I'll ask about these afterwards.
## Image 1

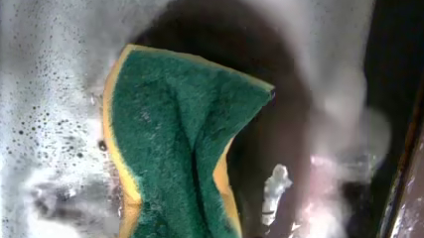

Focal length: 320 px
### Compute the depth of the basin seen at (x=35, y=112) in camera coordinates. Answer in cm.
It's about 14.6 centimetres away.

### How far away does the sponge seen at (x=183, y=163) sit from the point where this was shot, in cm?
11.5 centimetres or so.

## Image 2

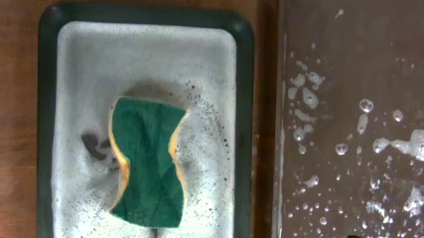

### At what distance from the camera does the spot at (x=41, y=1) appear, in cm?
Maybe 30.3 centimetres.

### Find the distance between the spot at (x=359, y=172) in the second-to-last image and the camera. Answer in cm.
About 18.1 centimetres from the camera.

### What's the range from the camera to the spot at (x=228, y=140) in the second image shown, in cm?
It's about 32.4 centimetres away.

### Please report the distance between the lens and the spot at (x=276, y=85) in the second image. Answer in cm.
34.7 centimetres, roughly.

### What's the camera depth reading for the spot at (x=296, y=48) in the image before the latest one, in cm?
Maybe 16.7 centimetres.

